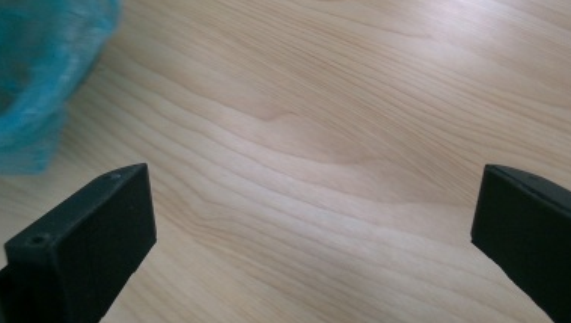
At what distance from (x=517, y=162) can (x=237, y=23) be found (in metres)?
0.185

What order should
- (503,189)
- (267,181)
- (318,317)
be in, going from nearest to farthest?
(503,189) → (318,317) → (267,181)

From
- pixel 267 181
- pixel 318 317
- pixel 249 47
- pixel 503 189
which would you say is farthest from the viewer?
pixel 249 47

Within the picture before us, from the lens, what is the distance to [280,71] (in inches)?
7.70

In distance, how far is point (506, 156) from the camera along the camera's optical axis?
0.180 metres

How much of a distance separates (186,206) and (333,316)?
0.087 meters

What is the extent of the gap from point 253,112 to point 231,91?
1.9cm

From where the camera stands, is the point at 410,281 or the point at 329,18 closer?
the point at 410,281

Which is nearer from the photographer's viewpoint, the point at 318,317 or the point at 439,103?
the point at 318,317

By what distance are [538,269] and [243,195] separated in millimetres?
123

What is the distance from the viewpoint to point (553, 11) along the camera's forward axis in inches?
8.77

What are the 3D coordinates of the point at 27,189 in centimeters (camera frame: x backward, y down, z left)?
(-16.5, 1.4, 13.1)

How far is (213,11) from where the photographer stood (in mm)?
212

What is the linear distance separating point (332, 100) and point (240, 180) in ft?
0.231

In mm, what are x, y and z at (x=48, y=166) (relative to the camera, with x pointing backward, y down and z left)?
(-170, 3, 124)

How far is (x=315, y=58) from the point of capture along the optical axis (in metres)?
0.200

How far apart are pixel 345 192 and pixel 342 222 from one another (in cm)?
1.6

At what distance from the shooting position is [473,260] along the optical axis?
0.159 metres

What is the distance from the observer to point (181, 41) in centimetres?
20.2

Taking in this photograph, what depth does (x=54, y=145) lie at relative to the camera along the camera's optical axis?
17.4 cm

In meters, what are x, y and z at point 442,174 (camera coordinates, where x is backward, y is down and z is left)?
(-0.175, 0.007, -0.084)

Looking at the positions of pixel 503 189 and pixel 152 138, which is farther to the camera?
pixel 152 138

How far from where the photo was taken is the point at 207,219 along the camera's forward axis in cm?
16.2
